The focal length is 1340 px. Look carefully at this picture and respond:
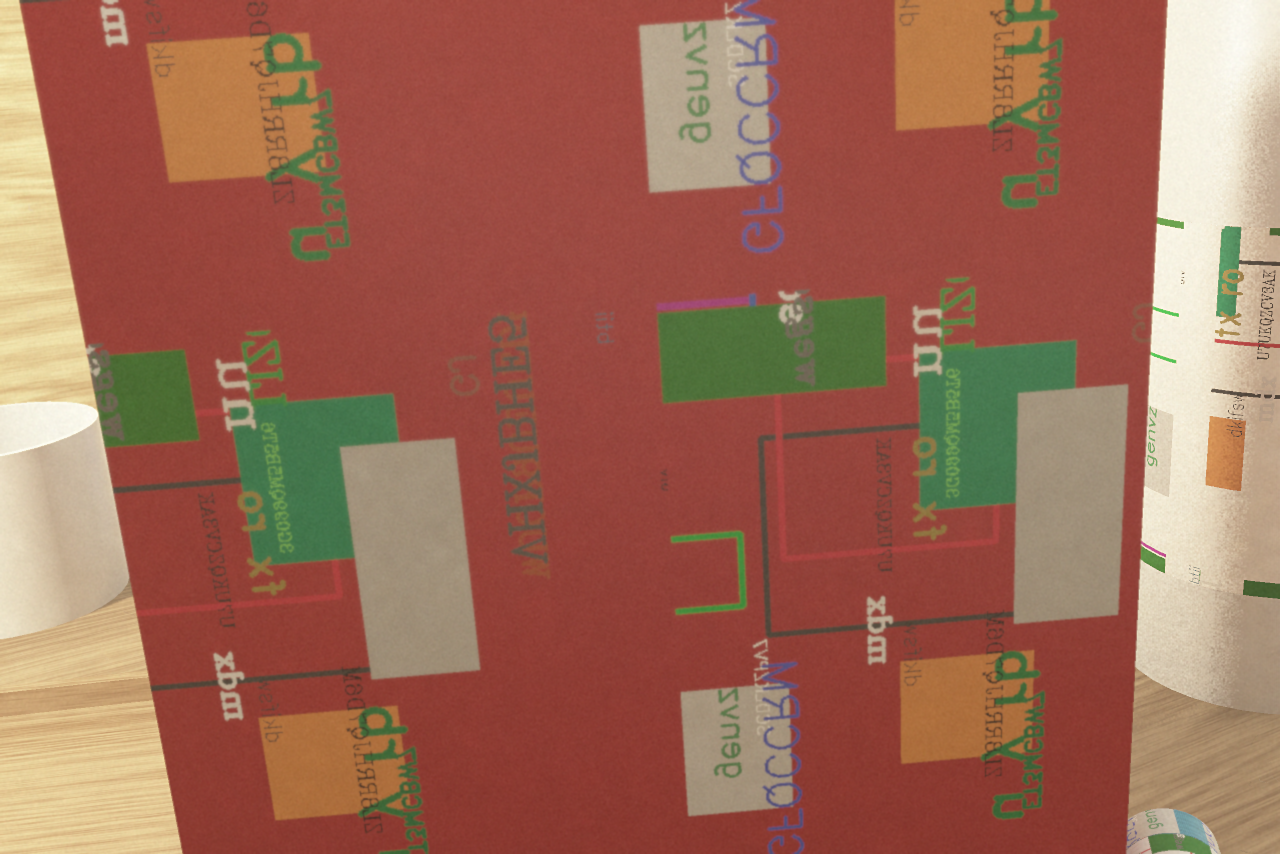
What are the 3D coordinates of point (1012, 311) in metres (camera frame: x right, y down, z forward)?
(0.071, -0.022, 0.255)

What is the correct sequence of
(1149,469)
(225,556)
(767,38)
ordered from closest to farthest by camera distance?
(767,38)
(225,556)
(1149,469)

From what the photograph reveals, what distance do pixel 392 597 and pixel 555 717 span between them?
42 millimetres

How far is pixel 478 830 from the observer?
0.281 m

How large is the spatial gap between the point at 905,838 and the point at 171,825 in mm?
229

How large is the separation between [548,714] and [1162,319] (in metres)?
0.251

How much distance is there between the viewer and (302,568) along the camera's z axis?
0.262 metres

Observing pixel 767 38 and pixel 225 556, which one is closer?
pixel 767 38

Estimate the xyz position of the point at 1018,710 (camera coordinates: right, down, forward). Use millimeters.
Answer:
(79, 60, 281)

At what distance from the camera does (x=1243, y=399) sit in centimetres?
40.1

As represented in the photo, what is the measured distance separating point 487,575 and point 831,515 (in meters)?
0.069

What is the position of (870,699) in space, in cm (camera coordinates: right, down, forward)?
(4.8, 5.7, 27.8)

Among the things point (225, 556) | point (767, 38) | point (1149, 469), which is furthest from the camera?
point (1149, 469)

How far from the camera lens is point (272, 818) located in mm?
277

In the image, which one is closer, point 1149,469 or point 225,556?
point 225,556

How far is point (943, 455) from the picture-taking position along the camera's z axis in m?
0.263

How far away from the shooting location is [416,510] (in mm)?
260

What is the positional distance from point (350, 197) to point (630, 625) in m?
0.100

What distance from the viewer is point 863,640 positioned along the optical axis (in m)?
0.274

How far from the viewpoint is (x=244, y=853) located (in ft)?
0.916

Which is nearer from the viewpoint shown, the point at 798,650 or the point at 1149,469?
the point at 798,650

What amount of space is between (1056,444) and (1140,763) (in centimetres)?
18.4

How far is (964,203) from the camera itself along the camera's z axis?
24.9 cm
